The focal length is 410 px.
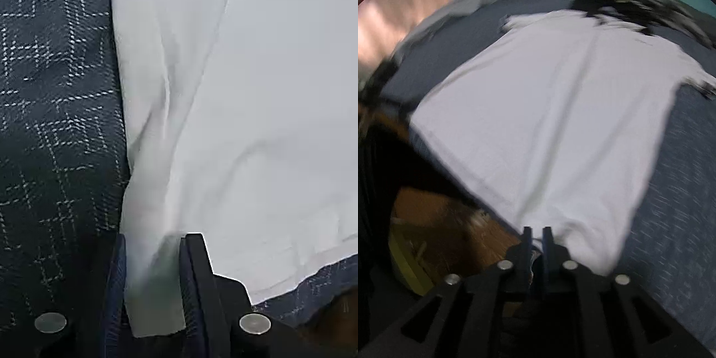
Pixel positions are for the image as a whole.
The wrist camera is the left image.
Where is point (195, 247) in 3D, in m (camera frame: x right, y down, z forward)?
(0.005, 0.020, 0.117)

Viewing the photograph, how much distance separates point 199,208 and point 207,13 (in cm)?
8.1

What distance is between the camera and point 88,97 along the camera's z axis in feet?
0.44

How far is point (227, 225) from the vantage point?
162 mm

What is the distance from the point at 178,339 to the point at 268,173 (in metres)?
0.08

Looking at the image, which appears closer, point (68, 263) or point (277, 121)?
point (68, 263)

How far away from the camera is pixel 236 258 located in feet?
0.54

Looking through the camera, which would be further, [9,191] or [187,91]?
[187,91]

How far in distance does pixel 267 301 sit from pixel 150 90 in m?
0.10

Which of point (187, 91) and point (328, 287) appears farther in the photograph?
point (328, 287)

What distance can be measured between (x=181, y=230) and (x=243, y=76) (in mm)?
72

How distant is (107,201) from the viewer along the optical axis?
0.14 metres

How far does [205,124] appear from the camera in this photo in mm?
160

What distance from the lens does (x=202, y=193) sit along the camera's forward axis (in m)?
0.16

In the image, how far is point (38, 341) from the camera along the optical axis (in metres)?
0.07

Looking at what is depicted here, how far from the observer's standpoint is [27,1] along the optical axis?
12.2 cm

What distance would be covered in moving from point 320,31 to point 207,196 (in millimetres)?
116

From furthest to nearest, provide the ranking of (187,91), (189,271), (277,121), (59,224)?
(277,121)
(187,91)
(59,224)
(189,271)

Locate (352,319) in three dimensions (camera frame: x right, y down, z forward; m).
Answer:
(0.530, 0.437, 1.116)

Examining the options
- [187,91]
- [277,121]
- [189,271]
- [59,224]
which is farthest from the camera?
[277,121]

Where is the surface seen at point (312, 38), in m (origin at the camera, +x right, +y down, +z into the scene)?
(0.071, -0.072, 0.197)

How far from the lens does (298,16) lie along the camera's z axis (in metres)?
0.19
